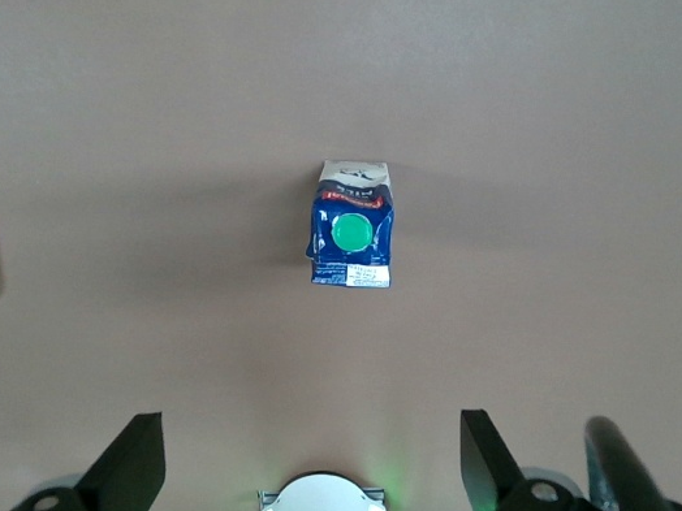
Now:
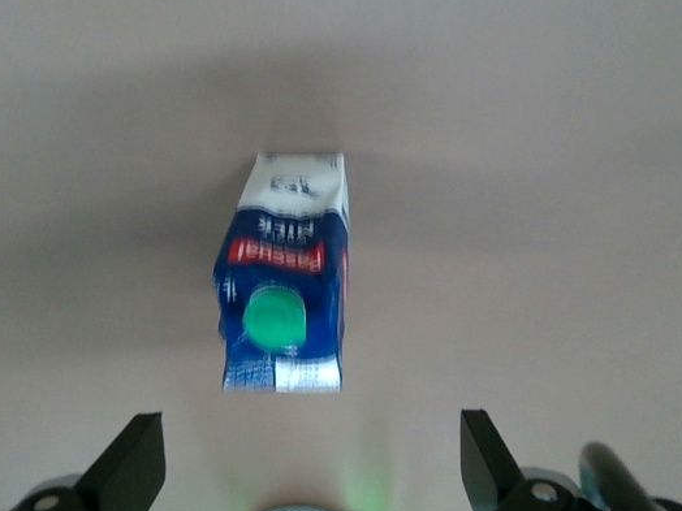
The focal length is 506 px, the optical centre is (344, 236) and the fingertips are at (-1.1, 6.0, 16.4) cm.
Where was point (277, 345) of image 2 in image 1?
[352, 248]
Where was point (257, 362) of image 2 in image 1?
[336, 263]
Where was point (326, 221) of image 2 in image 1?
[380, 188]
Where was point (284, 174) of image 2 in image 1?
[348, 168]
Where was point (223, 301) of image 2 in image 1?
[317, 221]
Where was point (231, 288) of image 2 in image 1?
[323, 212]
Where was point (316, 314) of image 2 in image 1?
[379, 231]
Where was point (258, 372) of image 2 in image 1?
[336, 273]
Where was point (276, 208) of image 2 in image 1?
[346, 182]
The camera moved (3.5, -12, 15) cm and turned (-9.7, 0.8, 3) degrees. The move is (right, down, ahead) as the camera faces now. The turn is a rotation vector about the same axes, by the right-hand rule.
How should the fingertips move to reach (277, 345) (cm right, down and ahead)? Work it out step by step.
In image 1: (352, 248)
Lens distortion: small
Corrected for the turn = (352, 248) rotated by (9.7, -0.8, -3) degrees = (343, 162)
Shift in y = 162 - 345 = -183 px
Pixels from centre = 162 - 236 = -74 px
Depth = (focal length · move down - pixels from centre · move ahead) / shift = (506 · (-12) - (-74) · 15) / (-183) = (-6072 - (-1110)) / (-183) = -4962 / (-183) = 27.1 cm
Right of the camera = (x - centre x) · depth / focal length = (277 - 344) · 27.1 / 506 = -3.6 cm
Down from the camera = (y - centre y) · depth / focal length = (345 - 236) · 27.1 / 506 = 5.8 cm
From the fingertips = (right, down, depth) - fingertips = (-3.6, 5.8, 27.1) - (-1.1, 6.0, 16.4) = (-2.5, -0.2, 10.7) cm
Between the fingers? no
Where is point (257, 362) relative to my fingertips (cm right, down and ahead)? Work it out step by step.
In image 1: (336, 263)
Lens distortion: small
Corrected for the turn = (336, 263) rotated by (9.7, -0.8, -3) degrees = (328, 178)
Shift in y = 178 - 362 = -184 px
Pixels from centre = 178 - 236 = -58 px
Depth = (focal length · move down - pixels from centre · move ahead) / shift = (506 · (-12) - (-58) · 15) / (-184) = (-6072 - (-870)) / (-184) = -5202 / (-184) = 28.3 cm
Right of the camera = (x - centre x) · depth / focal length = (257 - 344) · 28.3 / 506 = -4.9 cm
Down from the camera = (y - centre y) · depth / focal length = (362 - 236) · 28.3 / 506 = 7.0 cm
From the fingertips = (right, down, depth) - fingertips = (-4.9, 7.0, 28.3) - (-1.1, 6.0, 16.4) = (-3.8, 1.0, 11.9) cm
Between the fingers? no
